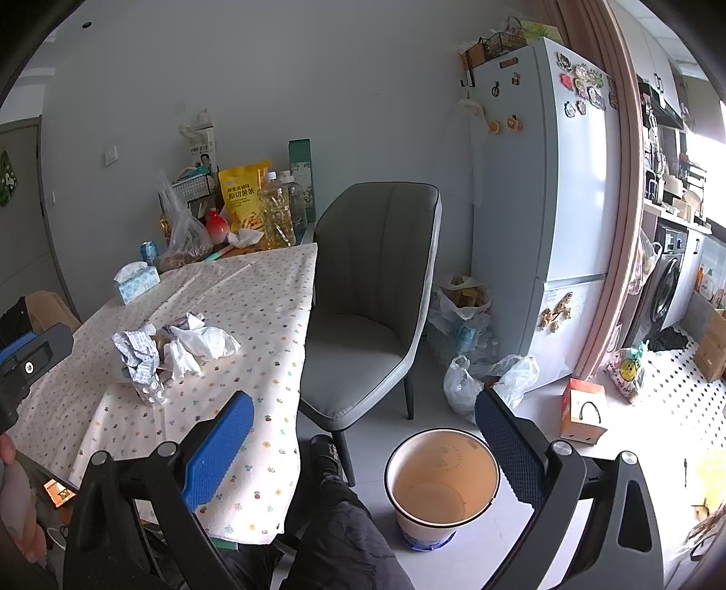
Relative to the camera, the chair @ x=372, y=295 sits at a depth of 943 mm.
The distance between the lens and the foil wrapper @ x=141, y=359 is 254 mm.
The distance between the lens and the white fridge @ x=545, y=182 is 687 mm.
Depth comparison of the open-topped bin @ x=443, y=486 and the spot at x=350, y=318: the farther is the spot at x=350, y=318.
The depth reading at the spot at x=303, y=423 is 1075 mm.
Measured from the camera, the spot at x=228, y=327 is 426 mm away.
